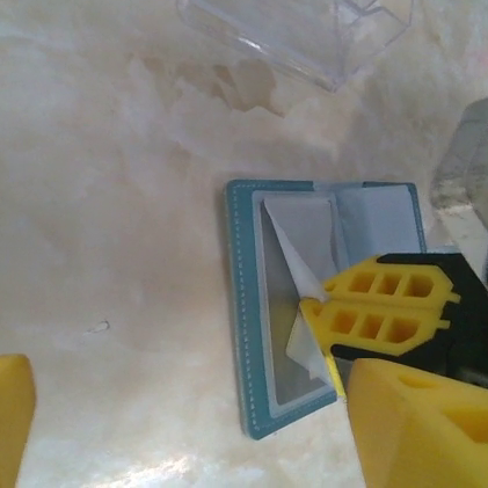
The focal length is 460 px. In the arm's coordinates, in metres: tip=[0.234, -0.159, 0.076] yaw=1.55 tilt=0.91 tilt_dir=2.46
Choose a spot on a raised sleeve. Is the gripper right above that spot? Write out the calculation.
Raised sleeve: at (291, 262)
Going straight down, the gripper lands at: (64, 356)
Gap right in the image ≈ 0.094 m
Gap up in the image ≈ 0.036 m
Image right, in the arm's axes = (cos(yaw), sin(yaw)) = (cos(1.55), sin(1.55)) = (0.021, 1.000)
Image up, in the arm's axes = (-sin(yaw), cos(yaw)) = (-1.000, 0.021)
Move = gap right * image right + gap up * image up = 0.094 * (0.021, 1.000) + 0.036 * (-1.000, 0.021) = (-0.034, 0.095) m
Target = tip + move = (0.234, -0.159) + (-0.034, 0.095) = (0.200, -0.064) m
Distance to move = sqrt((-0.034)^2 + 0.095^2) = 0.101 m
Lined up (within 0.02 m)? 0.101 >= 0.02, so no
